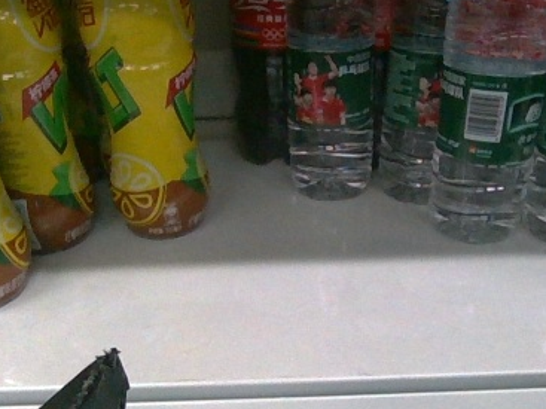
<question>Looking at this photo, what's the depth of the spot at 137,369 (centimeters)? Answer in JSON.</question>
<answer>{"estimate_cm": 30.4}</answer>
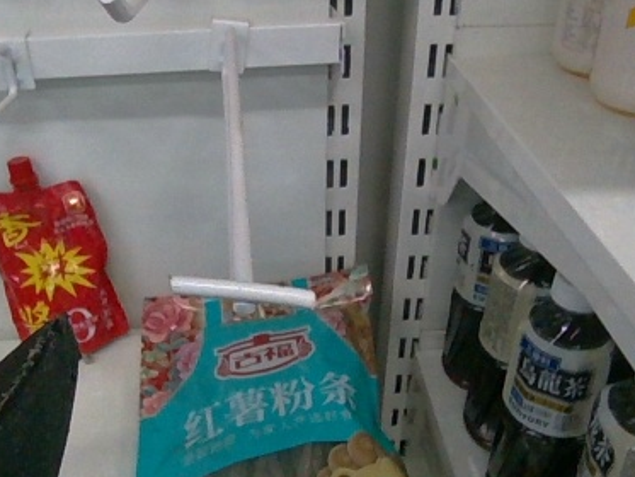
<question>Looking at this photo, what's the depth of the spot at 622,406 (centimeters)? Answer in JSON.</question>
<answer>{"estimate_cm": 38.8}</answer>
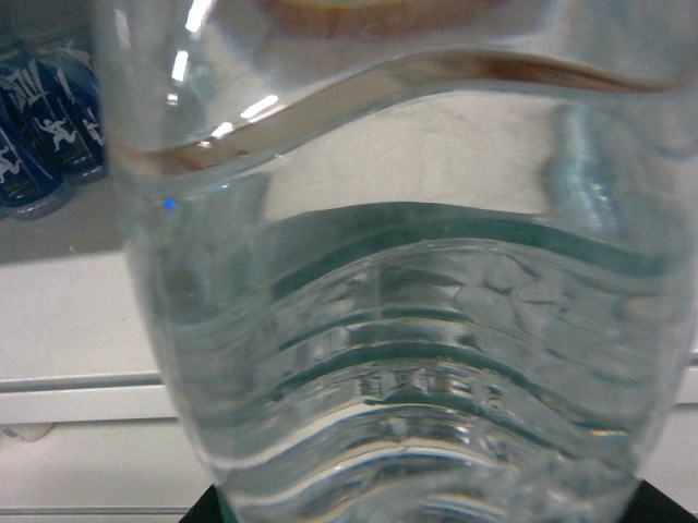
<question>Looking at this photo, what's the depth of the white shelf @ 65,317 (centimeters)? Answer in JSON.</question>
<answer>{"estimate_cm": 34.2}</answer>
